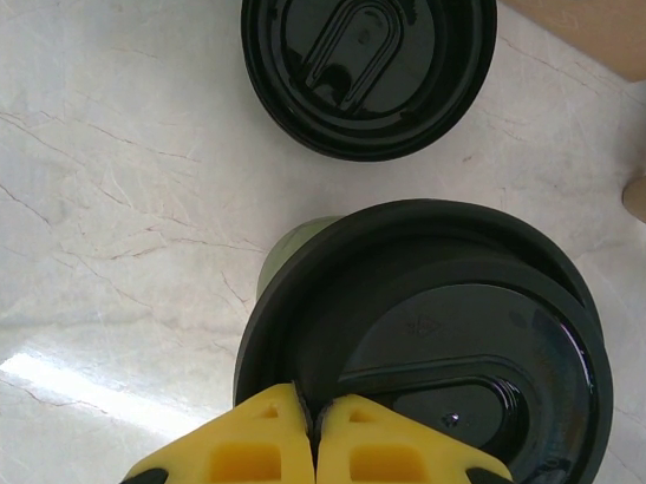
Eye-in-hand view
Looking at the point at 384,301 and the spare black lid at 366,53, the camera sits closer to the point at 384,301.
From where the picture was taken, the point at 475,196 is about 0.22 metres away.
Ranking the point at 306,152 and the point at 563,471 by depth, the farther comes out as the point at 306,152.
